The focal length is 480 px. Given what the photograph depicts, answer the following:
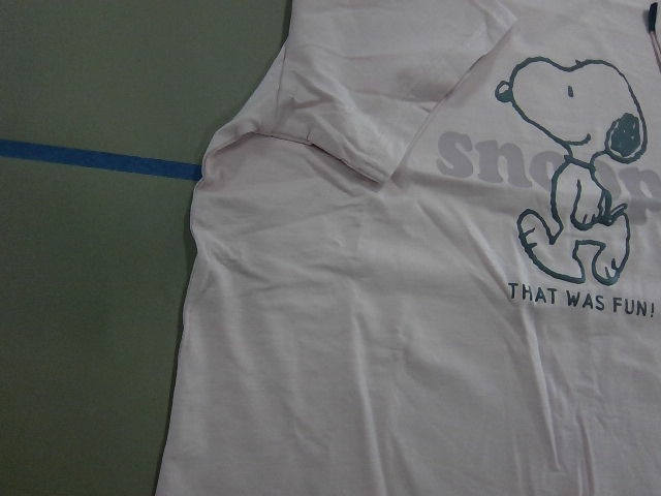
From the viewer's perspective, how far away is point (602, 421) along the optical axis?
0.307 meters

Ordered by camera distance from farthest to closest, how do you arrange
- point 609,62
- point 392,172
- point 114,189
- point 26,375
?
point 609,62, point 392,172, point 114,189, point 26,375

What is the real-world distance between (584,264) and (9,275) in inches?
13.81

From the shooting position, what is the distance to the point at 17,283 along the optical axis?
25.9 centimetres

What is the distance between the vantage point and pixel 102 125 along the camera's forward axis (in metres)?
0.282

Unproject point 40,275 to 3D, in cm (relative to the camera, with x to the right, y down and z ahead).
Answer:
(-15.8, 1.3, 26.2)

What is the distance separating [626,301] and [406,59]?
0.221m

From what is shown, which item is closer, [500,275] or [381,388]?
[381,388]

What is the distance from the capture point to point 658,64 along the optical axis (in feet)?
1.213

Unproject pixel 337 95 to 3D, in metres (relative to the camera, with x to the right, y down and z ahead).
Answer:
(0.004, -0.100, 0.311)

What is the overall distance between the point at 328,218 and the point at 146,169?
0.365 feet

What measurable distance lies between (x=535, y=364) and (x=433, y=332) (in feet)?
0.235

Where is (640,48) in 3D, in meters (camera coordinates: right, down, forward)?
(0.240, -0.157, 0.369)

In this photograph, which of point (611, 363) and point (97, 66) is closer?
point (97, 66)

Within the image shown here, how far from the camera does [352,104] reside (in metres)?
0.312

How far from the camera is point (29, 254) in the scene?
0.262 metres

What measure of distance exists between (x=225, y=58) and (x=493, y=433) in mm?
285

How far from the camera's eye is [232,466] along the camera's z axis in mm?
262

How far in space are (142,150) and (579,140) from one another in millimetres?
295

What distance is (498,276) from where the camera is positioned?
0.308m

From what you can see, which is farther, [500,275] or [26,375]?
[500,275]

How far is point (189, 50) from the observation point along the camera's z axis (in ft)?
0.982

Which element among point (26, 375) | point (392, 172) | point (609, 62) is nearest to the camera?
point (26, 375)
